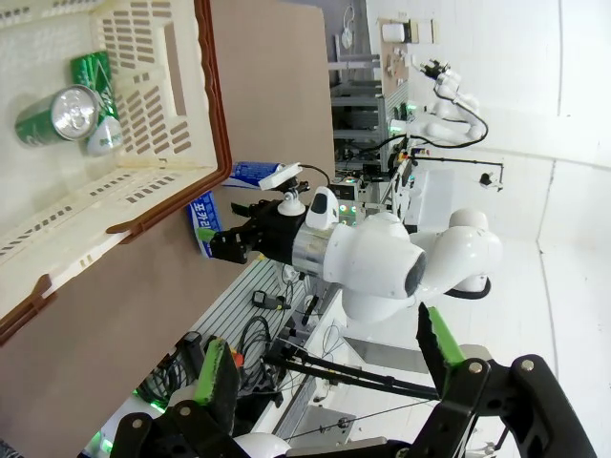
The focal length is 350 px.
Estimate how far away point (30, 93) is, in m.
0.289
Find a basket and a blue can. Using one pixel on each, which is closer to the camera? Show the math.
Basket: pixel (73, 204), depth ≈ 33.8 cm
Blue can: pixel (246, 174), depth ≈ 62.7 cm
Compare the depths: 33.8 < 62.7
Answer: basket
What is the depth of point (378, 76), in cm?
372.3
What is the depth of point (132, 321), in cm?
50.3
